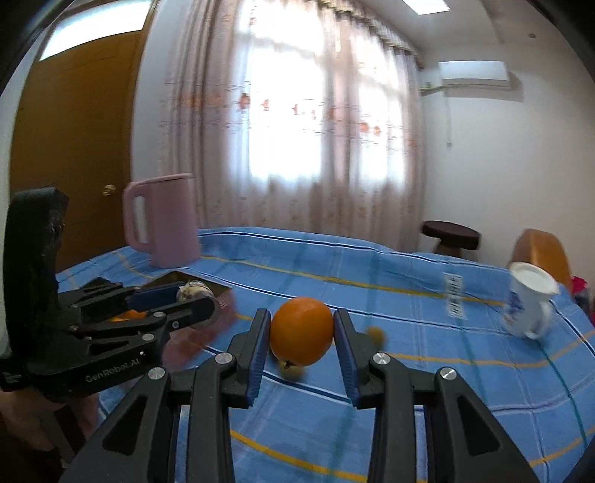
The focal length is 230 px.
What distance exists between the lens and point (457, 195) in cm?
191.3

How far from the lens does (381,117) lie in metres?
1.597

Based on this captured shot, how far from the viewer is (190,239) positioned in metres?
0.499

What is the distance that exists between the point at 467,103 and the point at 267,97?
2.099 meters

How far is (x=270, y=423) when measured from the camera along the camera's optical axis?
0.526ft

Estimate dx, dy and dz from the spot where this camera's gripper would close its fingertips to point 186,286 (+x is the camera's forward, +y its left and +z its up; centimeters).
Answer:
(4.2, 9.5, 1.1)

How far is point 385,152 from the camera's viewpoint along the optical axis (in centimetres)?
177.5

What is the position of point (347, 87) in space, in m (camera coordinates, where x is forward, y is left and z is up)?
(1.285, -0.343, 1.206)

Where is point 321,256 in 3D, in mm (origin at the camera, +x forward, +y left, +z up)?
(452, -43, 0)

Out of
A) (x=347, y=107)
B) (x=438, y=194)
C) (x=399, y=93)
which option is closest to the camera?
(x=347, y=107)

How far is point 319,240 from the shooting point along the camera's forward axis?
18.89 inches

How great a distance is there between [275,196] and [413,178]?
1525mm

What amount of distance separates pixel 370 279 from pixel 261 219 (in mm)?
993

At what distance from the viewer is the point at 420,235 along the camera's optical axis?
2275 mm

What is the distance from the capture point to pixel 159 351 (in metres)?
0.093

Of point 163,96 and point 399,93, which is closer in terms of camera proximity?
point 163,96

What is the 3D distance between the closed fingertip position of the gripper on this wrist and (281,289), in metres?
0.270

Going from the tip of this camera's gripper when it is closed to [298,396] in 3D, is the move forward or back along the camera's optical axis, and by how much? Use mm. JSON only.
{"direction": "forward", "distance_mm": 61}

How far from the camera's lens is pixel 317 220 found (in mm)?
1527

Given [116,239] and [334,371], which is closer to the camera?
[334,371]

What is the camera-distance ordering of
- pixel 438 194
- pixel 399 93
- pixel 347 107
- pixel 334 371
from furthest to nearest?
pixel 438 194
pixel 399 93
pixel 347 107
pixel 334 371

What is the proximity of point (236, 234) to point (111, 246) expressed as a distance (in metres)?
0.886

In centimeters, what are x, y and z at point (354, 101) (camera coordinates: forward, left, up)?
(135.1, -40.0, 112.8)

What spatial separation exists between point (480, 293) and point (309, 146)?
129.9cm

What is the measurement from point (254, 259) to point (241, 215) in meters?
0.757

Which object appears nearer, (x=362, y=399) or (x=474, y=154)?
(x=362, y=399)

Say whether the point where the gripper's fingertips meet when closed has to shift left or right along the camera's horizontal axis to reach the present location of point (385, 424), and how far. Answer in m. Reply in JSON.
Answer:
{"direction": "right", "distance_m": 0.022}
